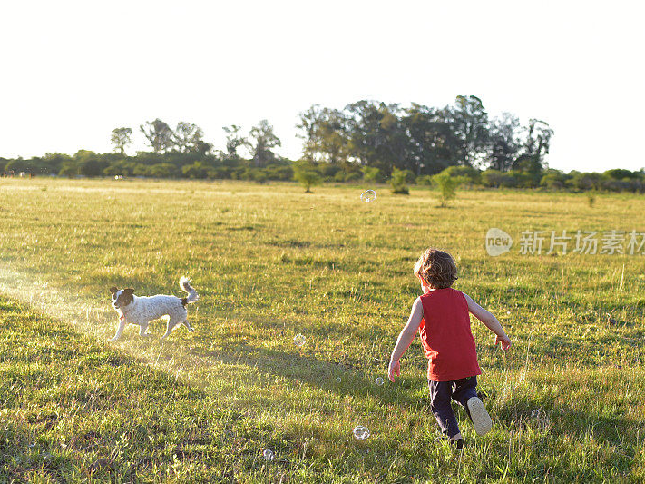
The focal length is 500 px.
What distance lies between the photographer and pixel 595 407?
5.23 metres

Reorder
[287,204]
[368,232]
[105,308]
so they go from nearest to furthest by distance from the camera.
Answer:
[105,308]
[368,232]
[287,204]

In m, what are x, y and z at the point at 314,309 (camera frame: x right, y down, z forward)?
(-0.15, 1.26, 9.30)

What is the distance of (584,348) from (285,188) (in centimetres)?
6651

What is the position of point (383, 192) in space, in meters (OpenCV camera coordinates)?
(8.25, -6.77, 67.48)

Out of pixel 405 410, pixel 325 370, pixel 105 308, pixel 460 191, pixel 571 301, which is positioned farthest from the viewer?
pixel 460 191

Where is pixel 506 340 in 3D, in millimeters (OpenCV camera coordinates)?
(1748, 930, 4718)

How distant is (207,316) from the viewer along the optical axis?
27.6 ft

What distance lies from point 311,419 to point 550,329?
5748mm

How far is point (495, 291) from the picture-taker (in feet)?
37.1

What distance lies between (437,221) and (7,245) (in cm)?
1954

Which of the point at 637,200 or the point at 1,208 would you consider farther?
the point at 637,200

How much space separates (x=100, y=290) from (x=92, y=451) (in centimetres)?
632

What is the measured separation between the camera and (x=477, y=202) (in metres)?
46.9

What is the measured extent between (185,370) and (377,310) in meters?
4.45

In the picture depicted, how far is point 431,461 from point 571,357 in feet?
13.7

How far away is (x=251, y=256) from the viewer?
14.5 m

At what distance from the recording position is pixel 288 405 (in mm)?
5099

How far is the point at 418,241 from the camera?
18974 mm

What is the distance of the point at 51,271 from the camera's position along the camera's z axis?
37.1 feet

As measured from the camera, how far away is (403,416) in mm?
4963

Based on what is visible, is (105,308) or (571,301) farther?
(571,301)

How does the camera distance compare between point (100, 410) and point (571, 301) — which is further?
point (571, 301)
